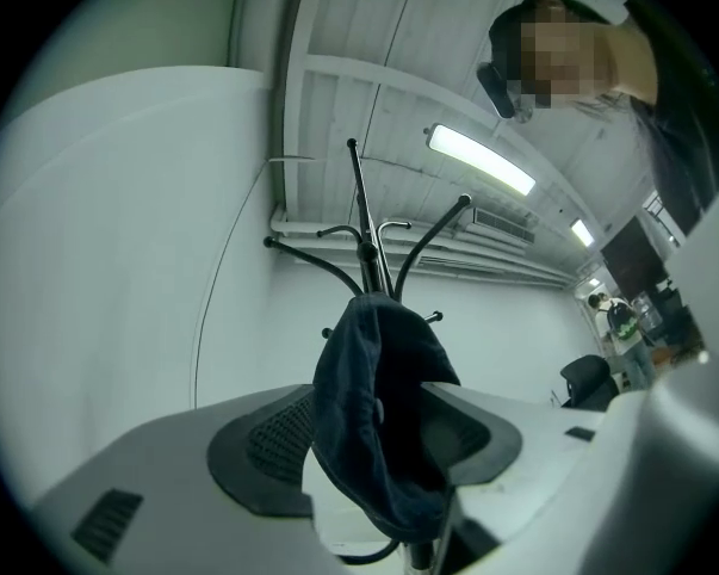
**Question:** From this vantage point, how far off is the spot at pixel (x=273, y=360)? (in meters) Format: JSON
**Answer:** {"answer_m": 1.260}

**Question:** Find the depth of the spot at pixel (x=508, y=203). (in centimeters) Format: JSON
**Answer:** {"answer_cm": 174.3}

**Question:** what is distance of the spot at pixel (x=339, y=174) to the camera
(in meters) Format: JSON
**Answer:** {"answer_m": 1.475}

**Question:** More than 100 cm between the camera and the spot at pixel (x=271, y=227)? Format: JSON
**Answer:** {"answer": true}

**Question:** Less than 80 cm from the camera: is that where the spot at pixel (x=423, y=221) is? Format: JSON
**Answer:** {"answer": false}

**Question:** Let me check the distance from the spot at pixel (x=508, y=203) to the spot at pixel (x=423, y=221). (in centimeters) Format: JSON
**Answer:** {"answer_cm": 116.3}

